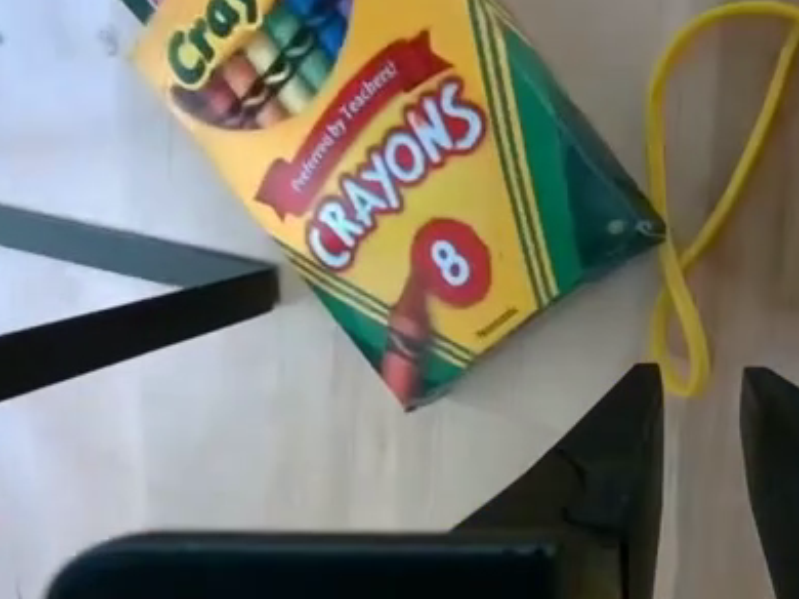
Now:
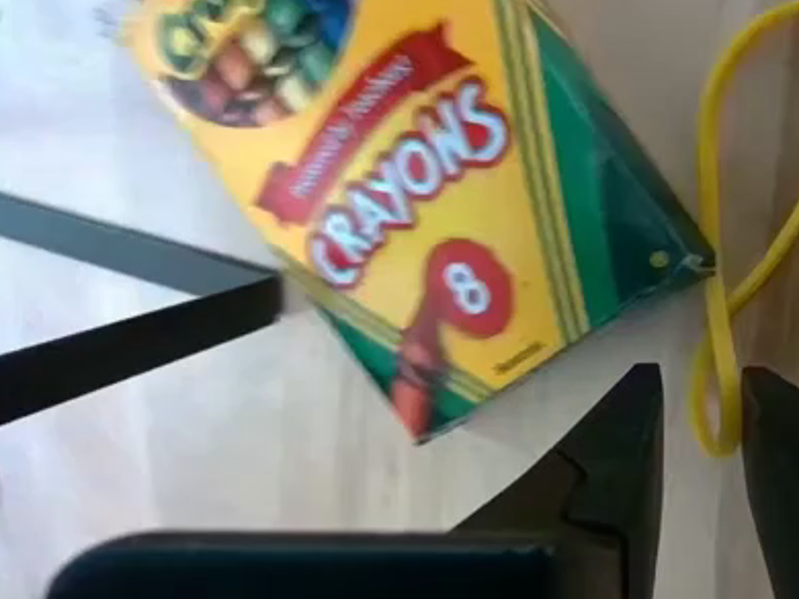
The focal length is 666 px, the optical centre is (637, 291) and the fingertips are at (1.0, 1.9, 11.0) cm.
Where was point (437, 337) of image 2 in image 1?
[423, 309]
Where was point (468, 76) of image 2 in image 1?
[447, 77]
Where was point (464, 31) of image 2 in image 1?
[443, 38]
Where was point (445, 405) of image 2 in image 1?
[431, 371]
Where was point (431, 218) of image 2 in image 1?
[416, 202]
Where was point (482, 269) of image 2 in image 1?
[463, 245]
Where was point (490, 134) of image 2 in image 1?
[468, 125]
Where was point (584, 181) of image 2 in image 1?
[551, 164]
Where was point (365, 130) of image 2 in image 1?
[357, 127]
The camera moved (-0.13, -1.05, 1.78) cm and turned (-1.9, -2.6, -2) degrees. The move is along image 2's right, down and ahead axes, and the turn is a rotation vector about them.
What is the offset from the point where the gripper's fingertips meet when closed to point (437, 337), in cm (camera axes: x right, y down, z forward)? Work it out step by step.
Match in image 1: (423, 309)
Lens distortion: small
With the camera's turn undone = (423, 309) rotated by (1.9, 2.6, 2) degrees = (456, 280)
Parallax in y = 280 − 337 = -57 px
Pixels from centre = 280 − 291 = -11 px
Depth = (focal length × move down − pixels from centre × move ahead) ÷ parallax = (666 × (-1.05) − (-11) × 1.78) ÷ (-57) = (-699.3 − (-19.58)) ÷ (-57) = -679.72 ÷ (-57) = 11.9 cm
Right of the camera = (x − centre x) × depth ÷ focal length = (437 − 637) × 11.9 ÷ 666 = -3.6 cm
Down from the camera = (y − centre y) × depth ÷ focal length = (337 − 291) × 11.9 ÷ 666 = 0.8 cm
From the fingertips = (right, down, depth) − fingertips = (-3.6, 0.8, 11.9) − (1.0, 1.9, 11.0) = (-4.6, -1.1, 0.9) cm
If I closed now, would that point be between the fingertips? maybe
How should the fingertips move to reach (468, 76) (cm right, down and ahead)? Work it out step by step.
Match in image 1: (447, 77)
Lens distortion: small
With the camera's turn undone = (447, 77) rotated by (1.9, 2.6, 2) degrees = (485, 49)
Parallax in y = 49 − 76 = -27 px
Pixels from centre = 49 − 291 = -242 px
Depth = (focal length × move down − pixels from centre × move ahead) ÷ parallax = (666 × (-1.05) − (-242) × 1.78) ÷ (-27) = (-699.3 − (-430.76)) ÷ (-27) = -268.54 ÷ (-27) = 9.9 cm
Right of the camera = (x − centre x) × depth ÷ focal length = (468 − 637) × 9.9 ÷ 666 = -2.5 cm
Down from the camera = (y − centre y) × depth ÷ focal length = (76 − 291) × 9.9 ÷ 666 = -3.2 cm
From the fingertips = (right, down, depth) − fingertips = (-2.5, -3.2, 9.9) − (1.0, 1.9, 11.0) = (-3.5, -5.1, -1.1) cm
If I closed now, would that point be between the fingertips? no
